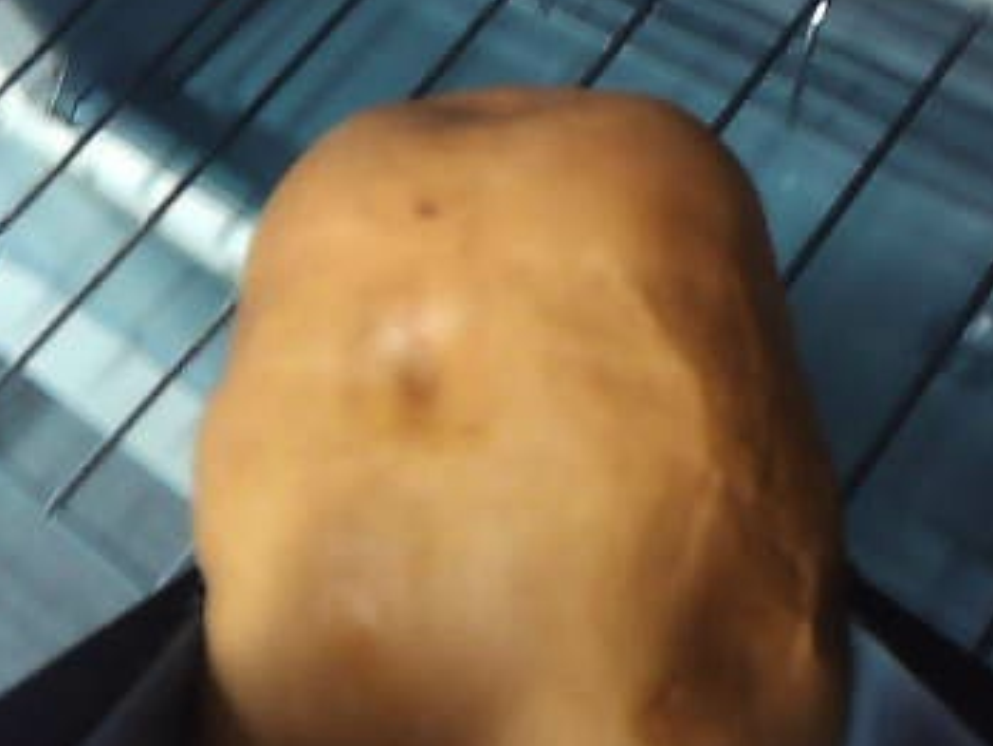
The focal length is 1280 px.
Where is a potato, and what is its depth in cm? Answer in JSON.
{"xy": [522, 528], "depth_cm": 9.4}
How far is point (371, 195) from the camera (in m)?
0.110
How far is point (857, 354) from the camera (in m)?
0.241
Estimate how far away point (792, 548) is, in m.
0.103
